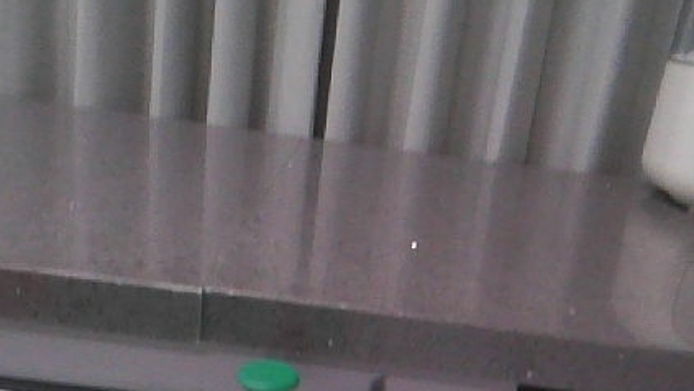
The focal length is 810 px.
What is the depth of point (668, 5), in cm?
109.6
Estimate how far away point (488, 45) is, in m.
1.126
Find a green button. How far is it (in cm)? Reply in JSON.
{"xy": [264, 378], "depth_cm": 48.1}
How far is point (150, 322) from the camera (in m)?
0.552
